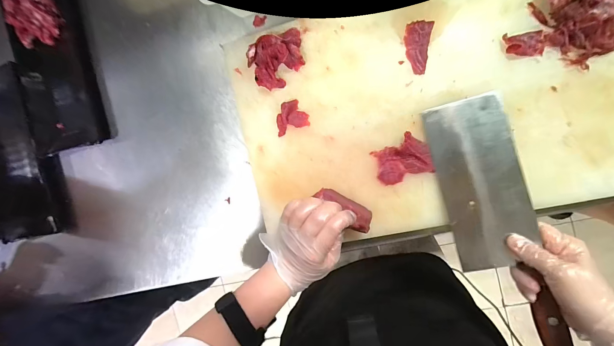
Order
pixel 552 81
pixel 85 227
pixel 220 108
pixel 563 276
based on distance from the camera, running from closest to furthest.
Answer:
pixel 563 276 < pixel 552 81 < pixel 220 108 < pixel 85 227

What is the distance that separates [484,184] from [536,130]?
0.086 metres

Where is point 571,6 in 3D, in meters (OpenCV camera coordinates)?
(0.278, -0.175, 0.287)

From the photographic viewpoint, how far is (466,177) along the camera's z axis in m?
0.329

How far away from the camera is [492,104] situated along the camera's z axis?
31.5 centimetres

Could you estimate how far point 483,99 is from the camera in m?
0.316

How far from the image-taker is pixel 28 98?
0.468 metres

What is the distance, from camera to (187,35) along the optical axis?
429mm

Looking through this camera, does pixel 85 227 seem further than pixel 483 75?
Yes

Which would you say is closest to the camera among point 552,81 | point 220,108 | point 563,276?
point 563,276

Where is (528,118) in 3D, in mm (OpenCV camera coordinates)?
(259, -63, 318)

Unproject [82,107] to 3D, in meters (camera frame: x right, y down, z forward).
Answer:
(-0.372, -0.109, 0.452)

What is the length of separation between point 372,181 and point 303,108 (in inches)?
5.24

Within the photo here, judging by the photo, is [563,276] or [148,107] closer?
[563,276]

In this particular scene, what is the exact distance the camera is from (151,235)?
0.462m

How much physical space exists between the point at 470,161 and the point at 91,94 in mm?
583

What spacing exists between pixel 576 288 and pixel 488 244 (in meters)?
0.080

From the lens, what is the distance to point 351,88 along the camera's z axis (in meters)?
0.353

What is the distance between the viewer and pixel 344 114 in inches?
14.06

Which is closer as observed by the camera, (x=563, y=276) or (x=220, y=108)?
(x=563, y=276)

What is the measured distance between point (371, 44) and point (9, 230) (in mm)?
699

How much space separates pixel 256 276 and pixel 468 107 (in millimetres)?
329

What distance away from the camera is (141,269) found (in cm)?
47.4
